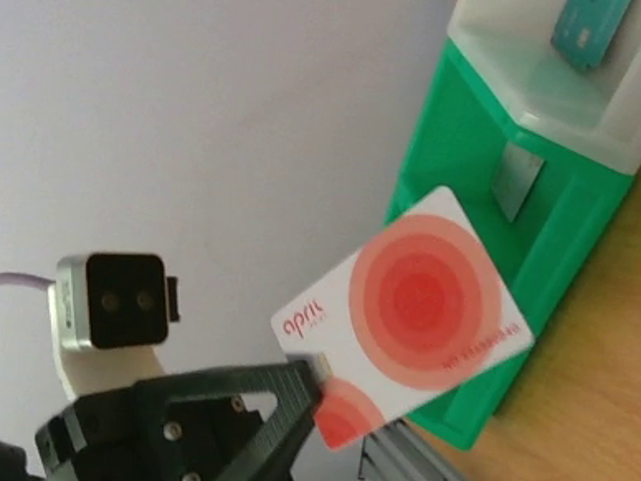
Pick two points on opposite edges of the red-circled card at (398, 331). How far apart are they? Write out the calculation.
True size ≈ 5.3 cm
Edges: (354, 253), (434, 396)
Size in the image = √((434 - 354)² + (396 - 253)²) = 164 px
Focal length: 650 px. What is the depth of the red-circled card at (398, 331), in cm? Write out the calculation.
Distance from the camera = focal length · true size / size in the image = 650 · 5.3 / 164 = 21.0 cm
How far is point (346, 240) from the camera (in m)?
0.727
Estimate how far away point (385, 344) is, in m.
0.209
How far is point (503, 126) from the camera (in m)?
0.367
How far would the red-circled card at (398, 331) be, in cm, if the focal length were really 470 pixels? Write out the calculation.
Distance from the camera = focal length · true size / size in the image = 470 · 5.3 / 164 = 15.2 cm
